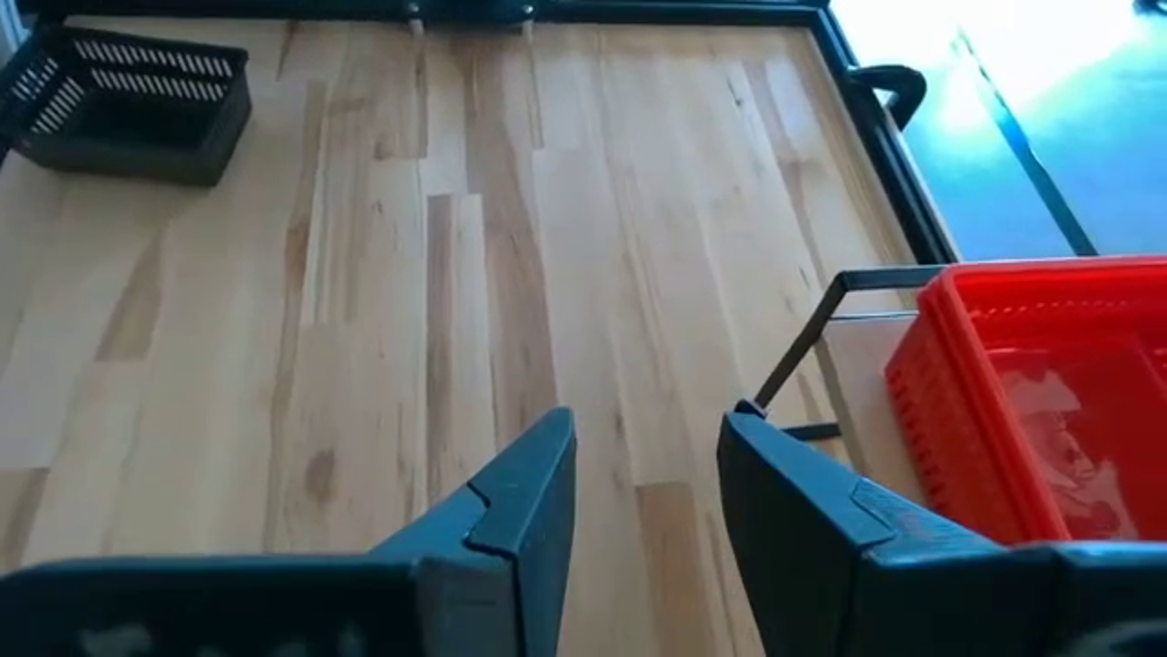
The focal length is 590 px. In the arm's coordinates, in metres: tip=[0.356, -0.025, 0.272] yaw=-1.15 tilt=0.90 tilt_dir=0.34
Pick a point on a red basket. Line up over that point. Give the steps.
Red basket: pixel (1049, 402)
Spot straight below the gripper: (565, 603)
Gap right in the picture ≈ 0.214 m
Gap up in the picture ≈ 0.071 m
Picture right, in the arm's axes = (cos(yaw), sin(yaw)) = (cos(-1.15), sin(-1.15)) = (0.408, -0.913)
Picture up, in the arm's axes = (-sin(yaw), cos(yaw)) = (0.913, 0.408)
Move = gap right · picture right + gap up · picture up = 0.214 · (0.408, -0.913) + 0.071 · (0.913, 0.408) = (0.152, -0.166) m
New position = tip + move = (0.356, -0.025) + (0.152, -0.166) = (0.508, -0.191) m
Distance to move = √(0.152² + (-0.166)²) = 0.225 m
Lined up before the move (within 0.02 m)? 0.225 ≥ 0.02, so no
